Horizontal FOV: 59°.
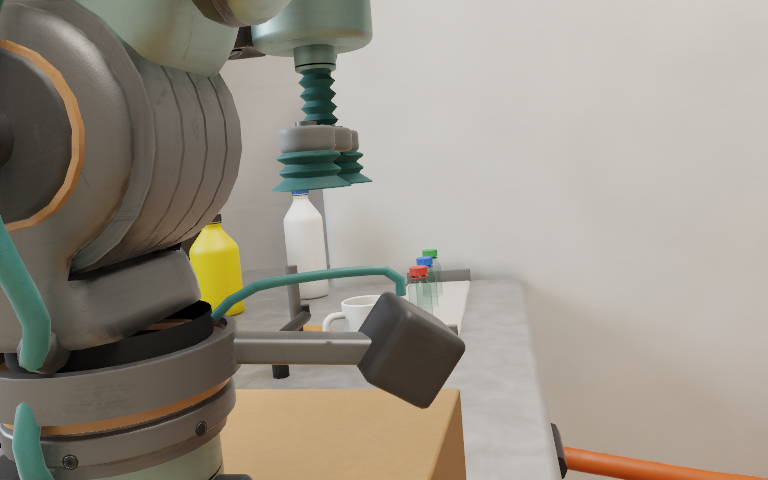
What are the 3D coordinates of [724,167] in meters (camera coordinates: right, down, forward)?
(0.759, -0.162, 1.503)

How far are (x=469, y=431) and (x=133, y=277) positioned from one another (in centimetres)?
61.3

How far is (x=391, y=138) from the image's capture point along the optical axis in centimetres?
161.6

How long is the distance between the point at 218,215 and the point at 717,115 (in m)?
1.11

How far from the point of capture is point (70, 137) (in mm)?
149

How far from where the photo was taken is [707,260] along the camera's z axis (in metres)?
1.53

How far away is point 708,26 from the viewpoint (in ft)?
4.83

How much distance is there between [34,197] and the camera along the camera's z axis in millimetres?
150

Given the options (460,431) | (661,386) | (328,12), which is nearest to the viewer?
(328,12)

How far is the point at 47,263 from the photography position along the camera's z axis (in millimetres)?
159

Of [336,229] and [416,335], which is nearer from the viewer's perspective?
[416,335]

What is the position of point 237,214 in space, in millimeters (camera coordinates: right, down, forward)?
(-576, -100, 2652)

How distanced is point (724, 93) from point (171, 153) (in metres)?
1.57

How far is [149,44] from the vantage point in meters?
0.16

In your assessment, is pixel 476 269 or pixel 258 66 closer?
pixel 476 269

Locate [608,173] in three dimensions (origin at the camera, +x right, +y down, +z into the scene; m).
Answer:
(0.514, -0.152, 1.545)

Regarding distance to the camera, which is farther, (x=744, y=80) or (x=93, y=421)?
(x=744, y=80)

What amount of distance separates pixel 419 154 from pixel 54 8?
4.827 feet

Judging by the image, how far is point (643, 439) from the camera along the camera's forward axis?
5.279 ft

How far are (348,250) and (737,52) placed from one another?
98.2 centimetres

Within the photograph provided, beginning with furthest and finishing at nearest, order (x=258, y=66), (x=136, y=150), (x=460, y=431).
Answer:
(x=258, y=66) > (x=460, y=431) > (x=136, y=150)

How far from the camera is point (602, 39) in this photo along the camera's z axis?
151.1cm

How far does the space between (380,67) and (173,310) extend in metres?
1.47
